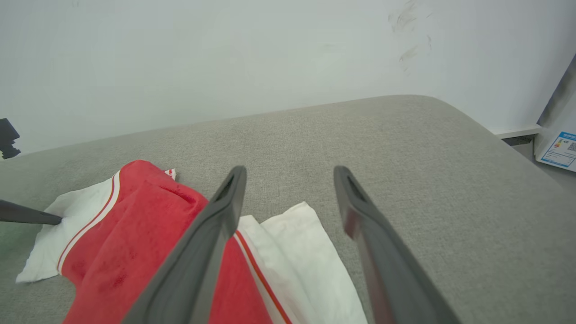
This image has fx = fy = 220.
Q: Distance from the surface at (x=217, y=238) to the surface at (x=184, y=153)? Round it. Reply in plain English.
A: I get 0.31 m.
Q: Is there a pale wall in view?
A: Yes
Q: What depth would a depth sensor at the camera report for the garment at pixel (x=134, y=225)? Round it. Reply in plain English. (Use skip if it's out of view.)
A: It's about 0.18 m away.
